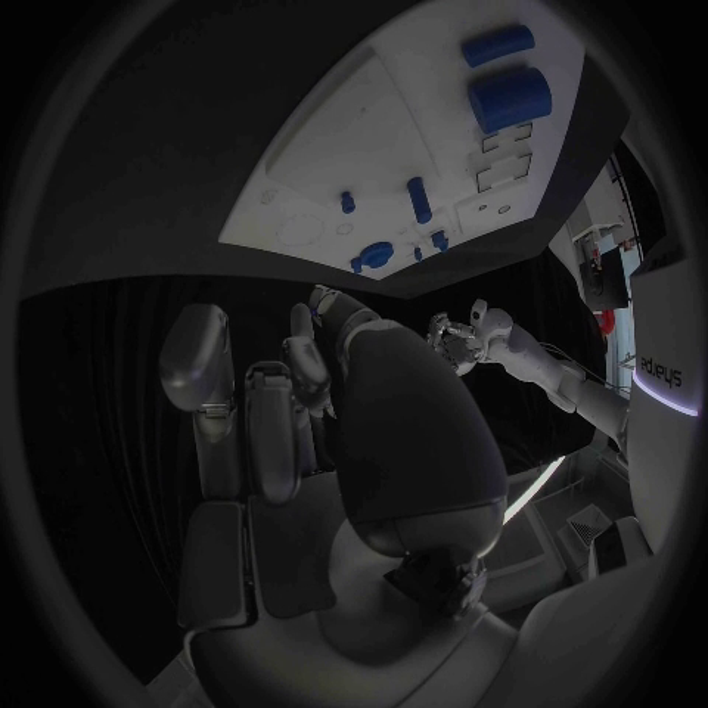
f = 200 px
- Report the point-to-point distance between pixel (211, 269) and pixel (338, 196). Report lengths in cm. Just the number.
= 20.2
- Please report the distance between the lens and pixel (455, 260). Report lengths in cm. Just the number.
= 48.4
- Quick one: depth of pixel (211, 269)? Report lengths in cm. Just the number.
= 23.7
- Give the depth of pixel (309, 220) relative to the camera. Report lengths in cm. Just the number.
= 21.3
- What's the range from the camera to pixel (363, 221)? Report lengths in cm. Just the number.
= 24.0
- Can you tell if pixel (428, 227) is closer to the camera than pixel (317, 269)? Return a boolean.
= True
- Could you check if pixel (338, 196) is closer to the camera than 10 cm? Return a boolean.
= False
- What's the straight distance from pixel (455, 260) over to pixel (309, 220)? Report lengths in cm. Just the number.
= 44.5
